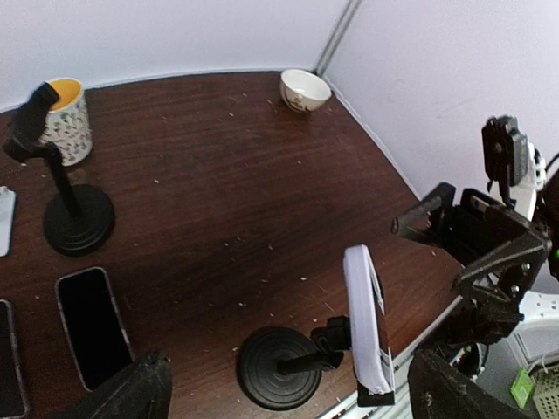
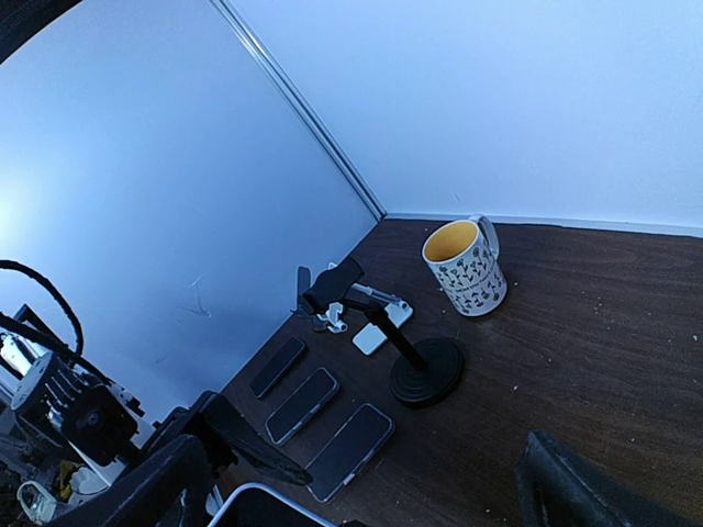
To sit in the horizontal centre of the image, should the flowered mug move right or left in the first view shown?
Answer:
Right
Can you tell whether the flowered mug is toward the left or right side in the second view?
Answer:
Right
